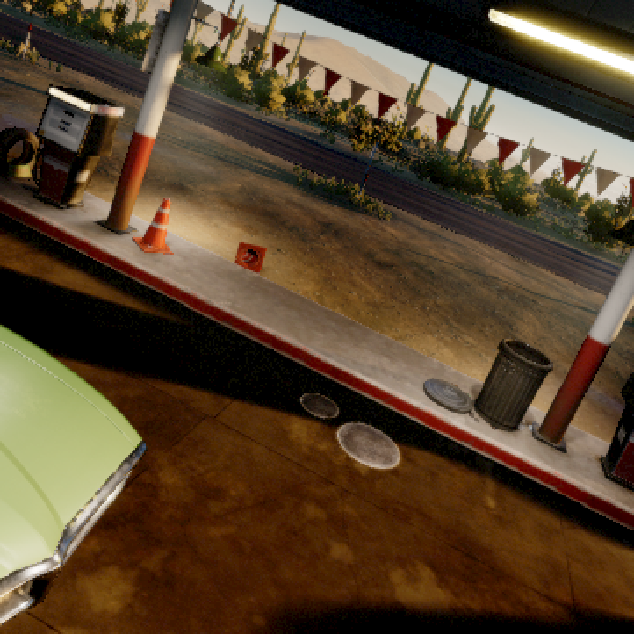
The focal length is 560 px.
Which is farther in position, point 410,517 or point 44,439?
point 410,517

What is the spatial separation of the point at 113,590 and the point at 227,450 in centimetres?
152

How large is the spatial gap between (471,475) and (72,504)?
413 cm

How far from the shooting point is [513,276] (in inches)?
555

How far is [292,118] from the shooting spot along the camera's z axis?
111ft

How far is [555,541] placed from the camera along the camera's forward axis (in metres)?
5.46

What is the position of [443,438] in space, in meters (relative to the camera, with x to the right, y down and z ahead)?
(1.44, 1.30, 6.43)

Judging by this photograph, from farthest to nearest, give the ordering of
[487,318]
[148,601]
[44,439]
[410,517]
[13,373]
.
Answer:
[487,318], [410,517], [148,601], [13,373], [44,439]

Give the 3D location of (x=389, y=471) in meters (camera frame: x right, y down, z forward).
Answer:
(0.71, 1.41, 5.54)

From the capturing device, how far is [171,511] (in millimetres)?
4282

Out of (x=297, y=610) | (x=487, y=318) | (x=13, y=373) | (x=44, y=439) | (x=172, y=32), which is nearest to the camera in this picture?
(x=44, y=439)

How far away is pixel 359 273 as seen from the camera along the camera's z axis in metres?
10.5

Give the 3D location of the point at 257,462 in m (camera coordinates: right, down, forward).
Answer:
(-0.47, 1.17, 5.03)

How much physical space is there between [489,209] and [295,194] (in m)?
14.4

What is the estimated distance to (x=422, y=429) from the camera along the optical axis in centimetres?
644

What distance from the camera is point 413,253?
12.8 metres

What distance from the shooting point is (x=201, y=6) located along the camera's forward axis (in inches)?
353

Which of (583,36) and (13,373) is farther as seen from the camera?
(583,36)

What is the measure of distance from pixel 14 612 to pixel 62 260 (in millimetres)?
5036

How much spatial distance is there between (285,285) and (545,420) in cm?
416

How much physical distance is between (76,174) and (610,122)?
759cm

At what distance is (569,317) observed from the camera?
12.5m
